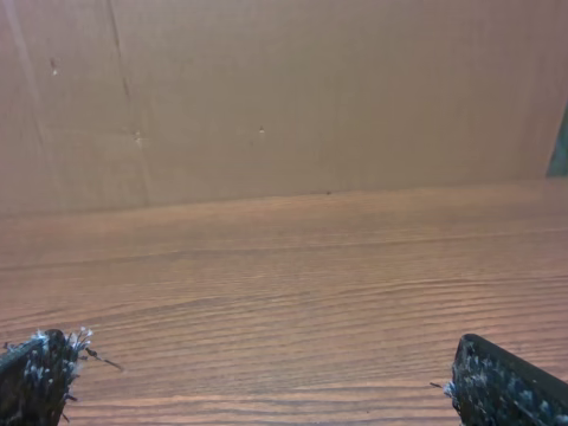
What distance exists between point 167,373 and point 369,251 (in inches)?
10.59

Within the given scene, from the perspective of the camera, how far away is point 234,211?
59.7 centimetres

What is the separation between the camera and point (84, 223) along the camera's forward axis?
0.585m

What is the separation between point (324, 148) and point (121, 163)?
326mm

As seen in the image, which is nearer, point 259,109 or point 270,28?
point 270,28

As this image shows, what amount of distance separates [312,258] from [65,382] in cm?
38.4

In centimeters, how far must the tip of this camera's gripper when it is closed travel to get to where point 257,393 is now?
22.9

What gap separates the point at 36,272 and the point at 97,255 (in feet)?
0.240

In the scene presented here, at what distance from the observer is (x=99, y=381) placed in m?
0.313

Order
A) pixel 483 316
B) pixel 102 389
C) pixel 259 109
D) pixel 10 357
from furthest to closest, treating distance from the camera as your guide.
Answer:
pixel 259 109 → pixel 483 316 → pixel 102 389 → pixel 10 357

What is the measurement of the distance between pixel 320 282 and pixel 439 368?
0.148m

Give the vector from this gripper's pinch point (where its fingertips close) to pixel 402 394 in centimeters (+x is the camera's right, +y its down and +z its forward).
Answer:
(9.3, 10.2, 19.7)

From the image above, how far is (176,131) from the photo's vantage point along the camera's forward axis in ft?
1.929

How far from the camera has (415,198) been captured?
1.982ft

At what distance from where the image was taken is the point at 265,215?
1.885 feet

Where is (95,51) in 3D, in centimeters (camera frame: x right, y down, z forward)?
(-26.9, -23.0, 53.2)

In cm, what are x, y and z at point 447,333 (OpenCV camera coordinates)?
(14.5, 10.7, 34.6)

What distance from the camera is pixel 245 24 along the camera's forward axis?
0.531m

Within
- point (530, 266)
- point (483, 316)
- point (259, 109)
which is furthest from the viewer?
point (259, 109)

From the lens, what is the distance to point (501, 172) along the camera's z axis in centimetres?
64.9

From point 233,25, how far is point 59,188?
380mm

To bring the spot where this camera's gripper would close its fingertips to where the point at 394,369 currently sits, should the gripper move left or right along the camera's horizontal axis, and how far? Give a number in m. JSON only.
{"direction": "right", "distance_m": 0.093}

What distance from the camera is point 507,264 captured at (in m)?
0.435

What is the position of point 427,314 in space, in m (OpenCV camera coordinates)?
(0.136, 0.096, 0.369)

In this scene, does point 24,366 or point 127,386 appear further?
point 127,386

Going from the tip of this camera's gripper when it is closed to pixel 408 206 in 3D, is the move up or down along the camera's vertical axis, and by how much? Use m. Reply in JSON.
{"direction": "up", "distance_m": 0.044}

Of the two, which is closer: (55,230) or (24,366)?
(24,366)
